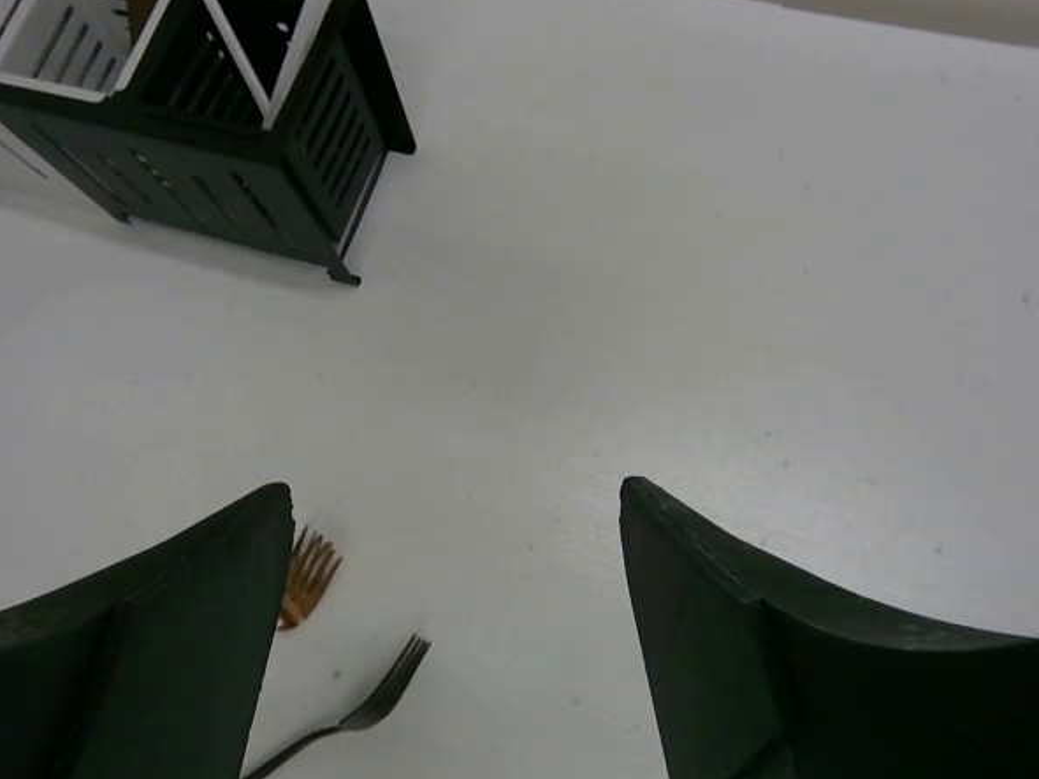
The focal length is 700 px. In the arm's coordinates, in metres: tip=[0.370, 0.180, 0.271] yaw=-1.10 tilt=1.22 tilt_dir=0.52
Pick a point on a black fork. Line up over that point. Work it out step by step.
Black fork: pixel (389, 691)
Where the gripper would land: (528, 590)
Offset right in the picture ≈ -0.076 m
Offset up in the picture ≈ -0.051 m
Picture right, in the arm's axes = (cos(yaw), sin(yaw)) = (cos(-1.10), sin(-1.10)) = (0.454, -0.891)
Picture up, in the arm's axes = (-sin(yaw), cos(yaw)) = (0.891, 0.454)
Move = offset right * picture right + offset up * picture up = -0.076 * (0.454, -0.891) + (-0.051) * (0.891, 0.454) = (-0.080, 0.045) m
New position = tip + move = (0.370, 0.180) + (-0.080, 0.045) = (0.290, 0.225) m
Distance to move = sqrt((-0.080)^2 + 0.045^2) = 0.092 m
Lined up to begin with (within 0.02 m)? 0.092 >= 0.02, so no
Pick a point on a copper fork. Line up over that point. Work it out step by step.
Copper fork: pixel (313, 563)
Where the gripper would land: (528, 590)
Offset right in the picture ≈ -0.121 m
Offset up in the picture ≈ 0.017 m
Picture right, in the arm's axes = (cos(yaw), sin(yaw)) = (cos(-1.10), sin(-1.10)) = (0.454, -0.891)
Picture up, in the arm's axes = (-sin(yaw), cos(yaw)) = (0.891, 0.454)
Move = offset right * picture right + offset up * picture up = -0.121 * (0.454, -0.891) + 0.017 * (0.891, 0.454) = (-0.040, 0.116) m
New position = tip + move = (0.370, 0.180) + (-0.040, 0.116) = (0.330, 0.296) m
Distance to move = sqrt((-0.040)^2 + 0.116^2) = 0.123 m
Lined up to begin with (within 0.02 m)? 0.123 >= 0.02, so no
